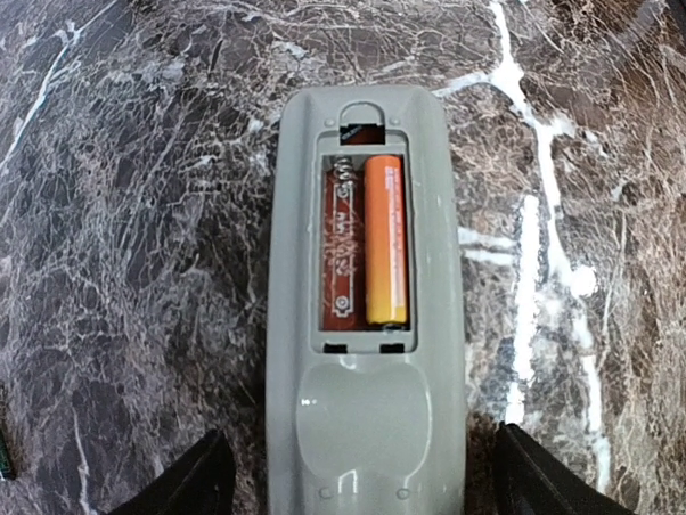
Measured sideways from the fingers, the position of the orange battery at <385, 258> is 0.2 in to the right.
The up/down offset of the orange battery at <385, 258> from the tool axis, in the tool frame, is 1.8 in up.
Projected onto the approach axis, the distance from the fingertips to the orange battery at <385, 258> comes to 0.8 in.
